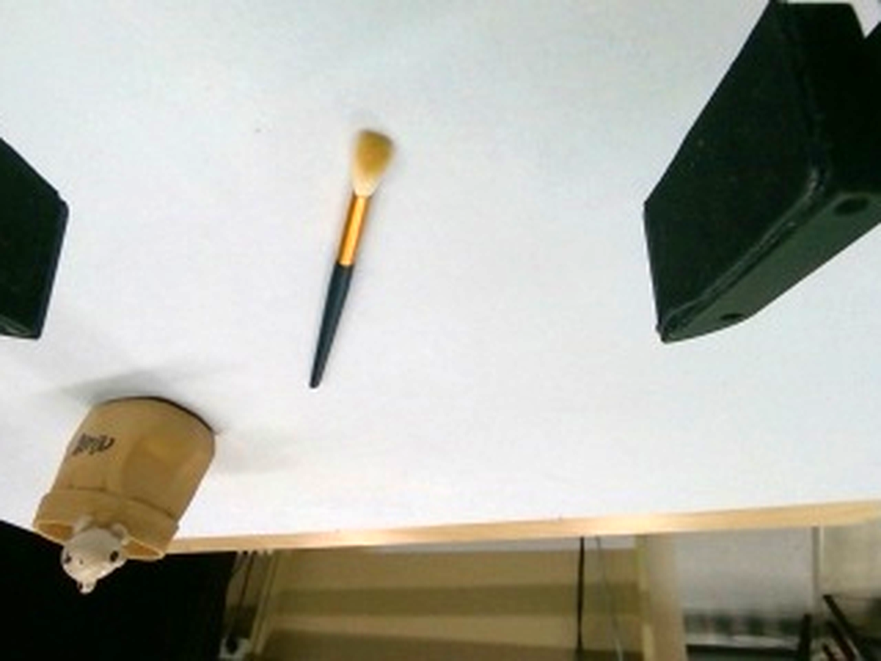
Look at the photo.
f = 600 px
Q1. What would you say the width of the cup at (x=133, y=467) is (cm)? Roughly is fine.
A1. Somewhere near 7 centimeters.

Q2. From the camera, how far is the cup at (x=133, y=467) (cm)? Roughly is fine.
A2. Around 33 centimeters.

